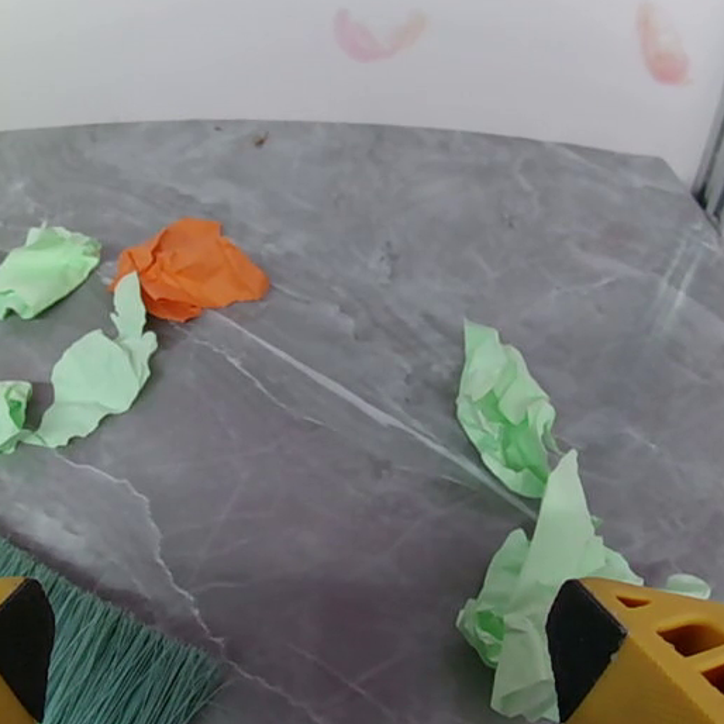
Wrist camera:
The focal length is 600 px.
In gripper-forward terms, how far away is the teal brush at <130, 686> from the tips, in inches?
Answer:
Approximately 1.1 inches
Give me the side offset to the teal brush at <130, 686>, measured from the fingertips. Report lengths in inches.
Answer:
2.1 inches left
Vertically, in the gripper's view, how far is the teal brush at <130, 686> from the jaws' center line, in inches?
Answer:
3.4 inches down
